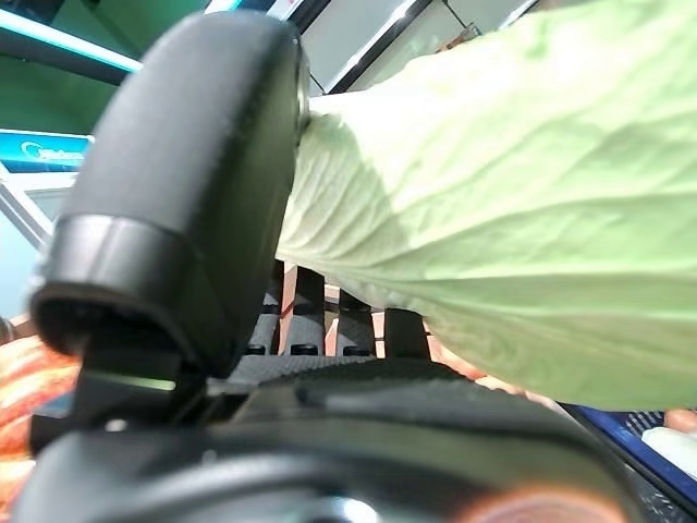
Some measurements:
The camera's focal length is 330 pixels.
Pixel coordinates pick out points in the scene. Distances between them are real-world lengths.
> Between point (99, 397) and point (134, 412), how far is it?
6 millimeters
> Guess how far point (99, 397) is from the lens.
49 millimeters
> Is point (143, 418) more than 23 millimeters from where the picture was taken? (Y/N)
Y
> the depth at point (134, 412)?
49 millimeters
